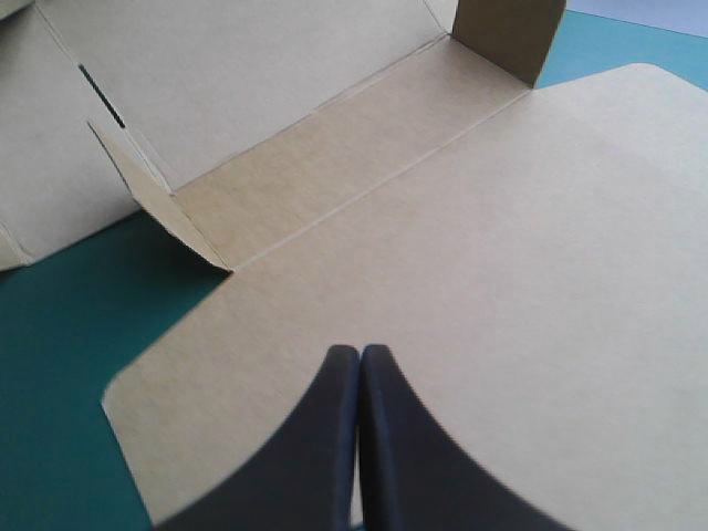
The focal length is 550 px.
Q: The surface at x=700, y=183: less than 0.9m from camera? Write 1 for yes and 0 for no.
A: 1
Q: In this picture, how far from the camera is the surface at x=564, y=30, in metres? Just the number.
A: 0.643
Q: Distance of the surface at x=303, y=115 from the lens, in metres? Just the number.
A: 0.522
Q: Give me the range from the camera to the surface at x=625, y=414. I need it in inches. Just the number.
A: 11.8
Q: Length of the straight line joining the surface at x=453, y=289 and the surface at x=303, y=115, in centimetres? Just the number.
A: 24.9
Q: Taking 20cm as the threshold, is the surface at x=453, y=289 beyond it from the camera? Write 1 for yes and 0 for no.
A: 1
